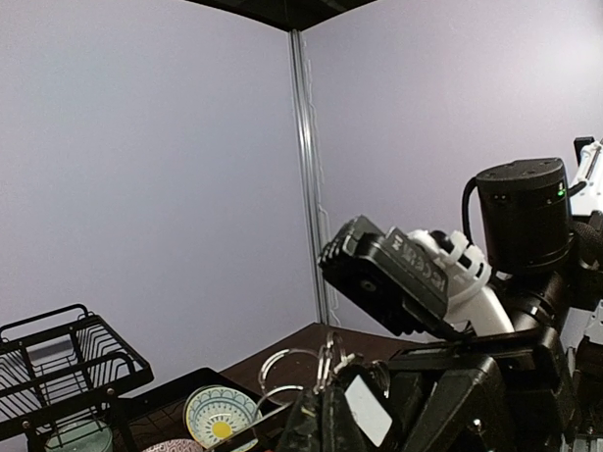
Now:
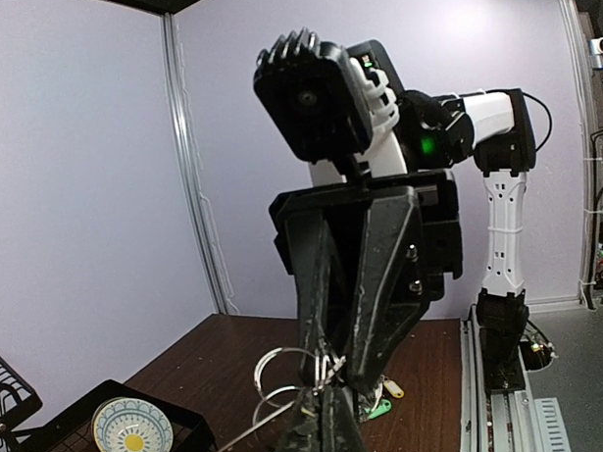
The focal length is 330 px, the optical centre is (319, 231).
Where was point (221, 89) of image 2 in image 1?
[347, 108]
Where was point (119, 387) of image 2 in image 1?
[215, 375]
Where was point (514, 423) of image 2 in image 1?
out of view
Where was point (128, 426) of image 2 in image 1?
[220, 413]
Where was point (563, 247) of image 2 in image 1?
out of view
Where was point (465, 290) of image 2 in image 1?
[564, 332]
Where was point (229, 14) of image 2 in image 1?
[357, 35]
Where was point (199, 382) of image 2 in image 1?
[293, 385]
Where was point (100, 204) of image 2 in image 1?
[223, 204]
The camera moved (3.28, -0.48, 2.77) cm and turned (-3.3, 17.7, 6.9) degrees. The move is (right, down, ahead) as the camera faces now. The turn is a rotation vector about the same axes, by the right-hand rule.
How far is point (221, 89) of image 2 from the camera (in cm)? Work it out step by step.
In image 1: (347, 108)
Lens distortion: too large to triangulate
Depth by eye ≈ 81.0 cm
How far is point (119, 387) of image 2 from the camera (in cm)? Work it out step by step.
In image 1: (215, 375)
Lens distortion: too large to triangulate
Depth by eye ≈ 50.7 cm
